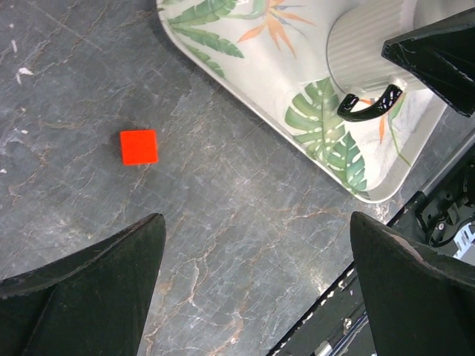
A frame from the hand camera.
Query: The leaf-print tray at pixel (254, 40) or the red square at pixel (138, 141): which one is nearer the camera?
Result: The red square.
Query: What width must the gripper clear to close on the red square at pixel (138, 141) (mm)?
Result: 24 mm.
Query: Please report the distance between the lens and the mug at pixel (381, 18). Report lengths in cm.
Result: 25.2 cm.
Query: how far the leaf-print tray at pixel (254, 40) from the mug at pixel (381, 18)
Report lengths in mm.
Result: 106 mm.
